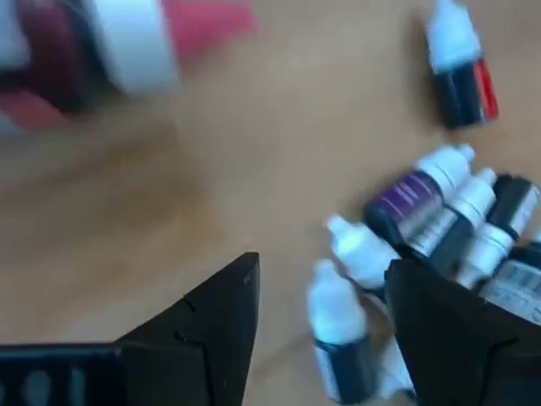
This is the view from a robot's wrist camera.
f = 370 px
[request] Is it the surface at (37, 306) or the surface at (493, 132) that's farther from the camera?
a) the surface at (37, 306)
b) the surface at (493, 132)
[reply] b
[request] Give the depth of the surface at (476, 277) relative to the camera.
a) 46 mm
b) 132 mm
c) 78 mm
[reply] b
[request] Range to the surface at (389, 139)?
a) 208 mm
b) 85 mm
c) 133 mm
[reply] c
